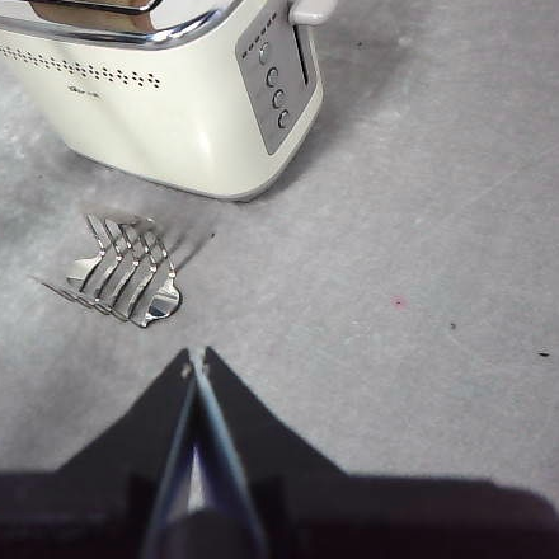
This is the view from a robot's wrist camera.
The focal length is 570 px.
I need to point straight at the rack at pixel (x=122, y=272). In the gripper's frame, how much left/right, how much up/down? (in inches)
left by 2.5, down by 4.7

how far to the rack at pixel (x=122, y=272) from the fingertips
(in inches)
14.6

